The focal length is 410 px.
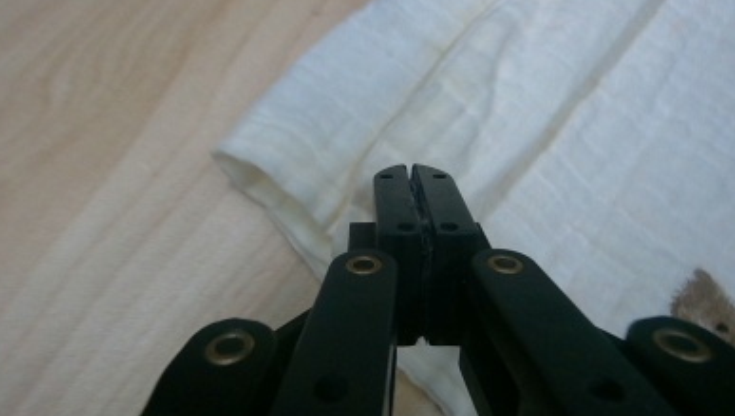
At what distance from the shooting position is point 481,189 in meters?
0.13

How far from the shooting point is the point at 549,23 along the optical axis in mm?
149

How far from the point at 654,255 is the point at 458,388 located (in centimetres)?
7.4

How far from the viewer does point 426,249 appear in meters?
0.09

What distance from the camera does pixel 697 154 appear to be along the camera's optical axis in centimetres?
13.4

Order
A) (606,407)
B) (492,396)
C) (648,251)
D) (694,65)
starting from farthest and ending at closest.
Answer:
1. (694,65)
2. (648,251)
3. (492,396)
4. (606,407)

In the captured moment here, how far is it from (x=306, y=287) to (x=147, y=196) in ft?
0.19

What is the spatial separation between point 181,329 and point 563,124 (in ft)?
0.44

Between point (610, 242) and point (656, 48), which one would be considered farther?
point (656, 48)

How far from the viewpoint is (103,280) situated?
0.398 feet

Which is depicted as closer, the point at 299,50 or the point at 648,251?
the point at 648,251

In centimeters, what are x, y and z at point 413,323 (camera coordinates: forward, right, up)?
(8.5, 0.9, -2.4)

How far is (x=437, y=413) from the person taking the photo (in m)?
0.11

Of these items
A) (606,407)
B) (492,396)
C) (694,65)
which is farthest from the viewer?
(694,65)

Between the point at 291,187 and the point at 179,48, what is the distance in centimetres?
6.7

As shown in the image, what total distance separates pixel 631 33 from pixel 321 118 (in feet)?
0.39

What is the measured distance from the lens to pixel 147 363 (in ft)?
0.38

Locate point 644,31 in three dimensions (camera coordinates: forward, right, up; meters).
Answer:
(0.149, 0.103, 0.066)

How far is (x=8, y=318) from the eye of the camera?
11.8cm

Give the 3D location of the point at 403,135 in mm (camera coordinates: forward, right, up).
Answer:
(136, 12, 24)

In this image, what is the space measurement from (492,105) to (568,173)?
0.03m

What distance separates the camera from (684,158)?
0.438 feet

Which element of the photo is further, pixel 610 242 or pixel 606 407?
pixel 610 242
